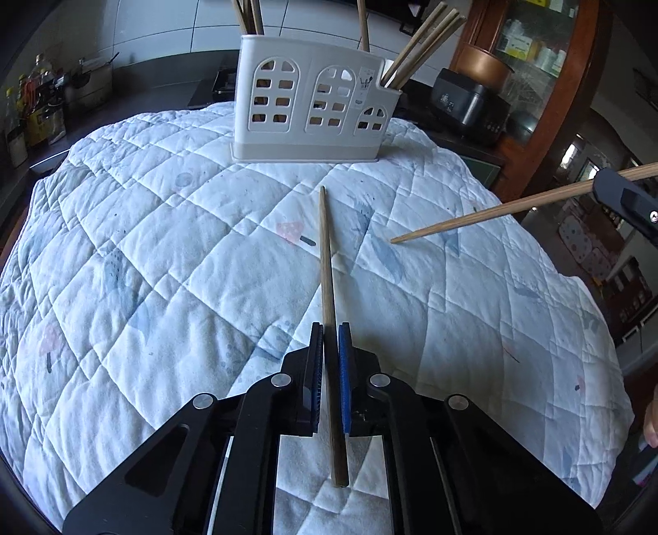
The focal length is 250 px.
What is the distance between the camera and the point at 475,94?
637 millimetres

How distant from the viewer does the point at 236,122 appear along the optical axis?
0.724 feet

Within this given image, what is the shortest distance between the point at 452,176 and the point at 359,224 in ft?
0.830

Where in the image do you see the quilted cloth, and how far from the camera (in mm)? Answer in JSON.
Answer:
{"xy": [165, 247], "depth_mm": 157}

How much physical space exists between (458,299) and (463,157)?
2.438 ft

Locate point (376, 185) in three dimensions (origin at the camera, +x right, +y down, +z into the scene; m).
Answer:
(0.050, -0.093, 0.278)

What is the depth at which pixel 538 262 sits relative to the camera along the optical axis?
277 millimetres

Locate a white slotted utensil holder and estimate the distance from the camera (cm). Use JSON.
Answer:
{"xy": [313, 103], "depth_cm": 22.4}

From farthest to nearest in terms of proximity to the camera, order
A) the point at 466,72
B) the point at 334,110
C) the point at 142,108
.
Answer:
the point at 466,72
the point at 142,108
the point at 334,110

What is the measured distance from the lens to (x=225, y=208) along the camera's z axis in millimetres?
198

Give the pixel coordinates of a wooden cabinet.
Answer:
(535, 82)

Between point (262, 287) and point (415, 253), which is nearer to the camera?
point (262, 287)

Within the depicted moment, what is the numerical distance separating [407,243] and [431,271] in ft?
0.115

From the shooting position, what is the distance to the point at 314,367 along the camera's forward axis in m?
0.087

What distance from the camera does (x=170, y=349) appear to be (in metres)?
0.115

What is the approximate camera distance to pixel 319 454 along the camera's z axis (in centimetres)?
10.0

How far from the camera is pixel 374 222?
9.03 inches

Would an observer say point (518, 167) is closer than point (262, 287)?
No

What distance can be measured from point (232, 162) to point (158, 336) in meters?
0.202

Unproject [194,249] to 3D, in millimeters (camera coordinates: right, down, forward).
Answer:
(-99, -12, 163)
